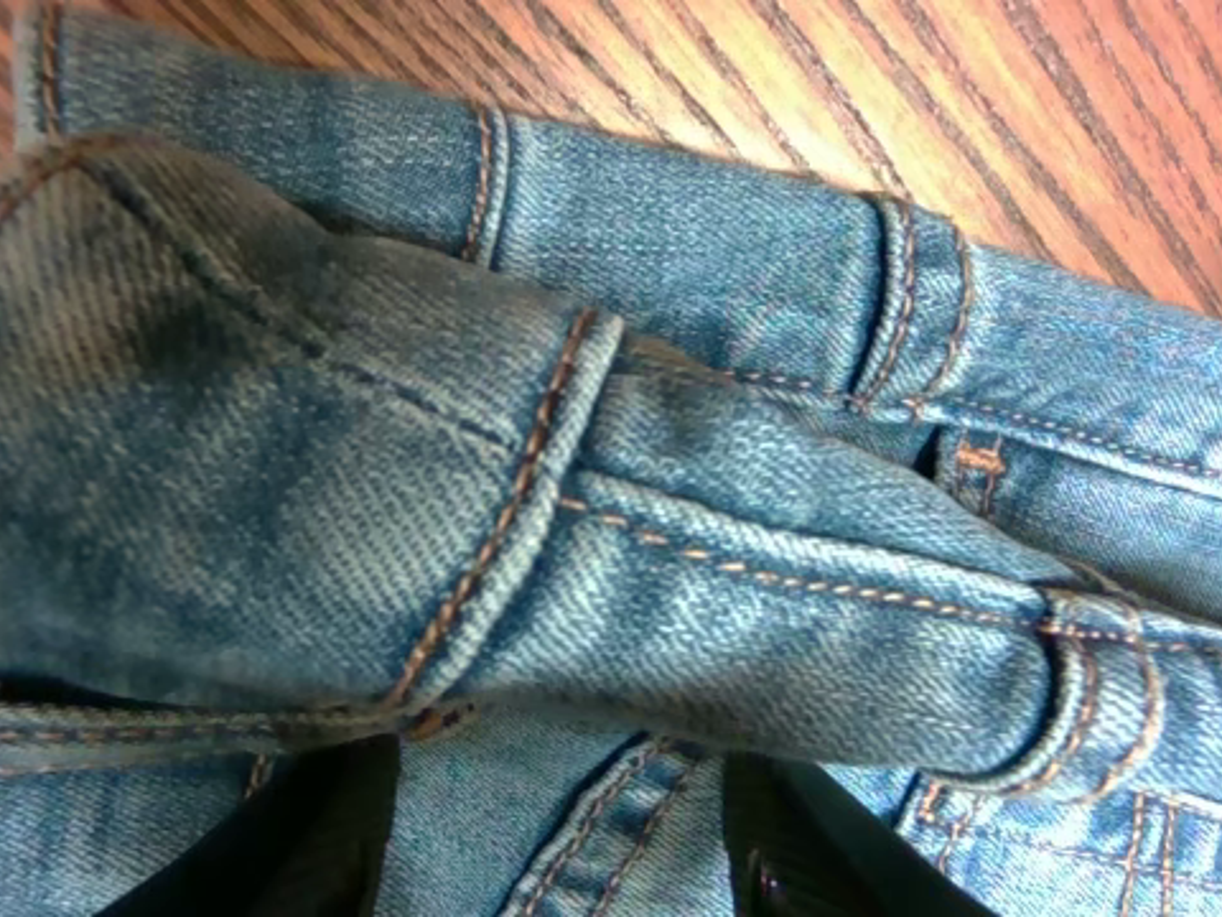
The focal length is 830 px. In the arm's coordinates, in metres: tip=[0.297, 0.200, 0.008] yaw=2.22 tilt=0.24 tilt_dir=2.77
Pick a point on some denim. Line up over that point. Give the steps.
Denim: at (538, 444)
Going straight down, the gripper lands at: (551, 731)
Offset right in the picture ≈ -0.003 m
Offset up in the picture ≈ 0.039 m
Picture right, in the arm's axes = (cos(yaw), sin(yaw)) = (cos(2.22), sin(2.22)) = (-0.605, 0.797)
Picture up, in the arm's axes = (-sin(yaw), cos(yaw)) = (-0.797, -0.605)
Move = offset right × picture right + offset up × picture up = -0.003 × (-0.605, 0.797) + 0.039 × (-0.797, -0.605) = (-0.029, -0.026) m
New position = tip + move = (0.297, 0.200) + (-0.029, -0.026) = (0.268, 0.174) m
Distance to move = √((-0.029)² + (-0.026)²) = 0.039 m
Already lined up (within 0.02 m)? 0.039 ≥ 0.02, so no
